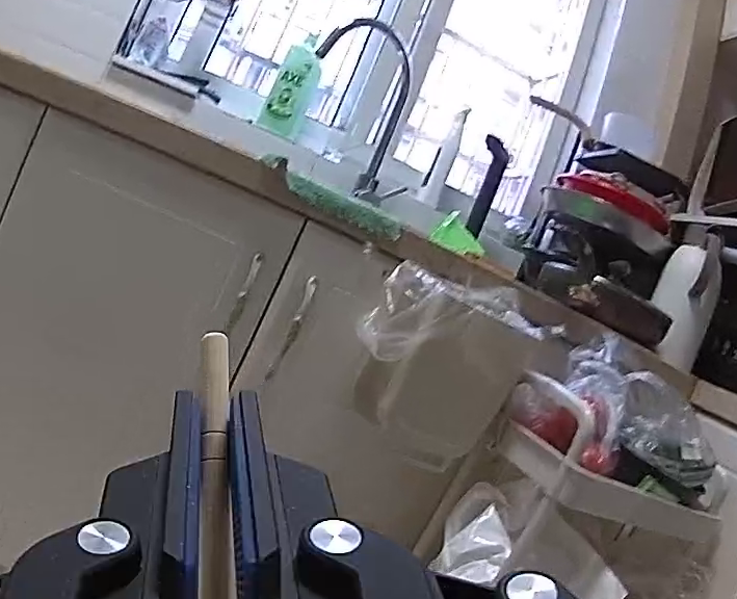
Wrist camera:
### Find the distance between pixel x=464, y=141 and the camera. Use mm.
I'd estimate 1569 mm.

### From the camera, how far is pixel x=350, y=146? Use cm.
The camera is 147 cm from pixel x=350, y=146.

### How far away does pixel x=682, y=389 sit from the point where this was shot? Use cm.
103 cm from the camera.

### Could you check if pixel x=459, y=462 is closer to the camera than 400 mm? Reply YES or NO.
NO

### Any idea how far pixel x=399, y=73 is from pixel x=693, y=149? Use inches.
approx 33 in

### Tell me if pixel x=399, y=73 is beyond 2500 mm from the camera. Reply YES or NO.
NO

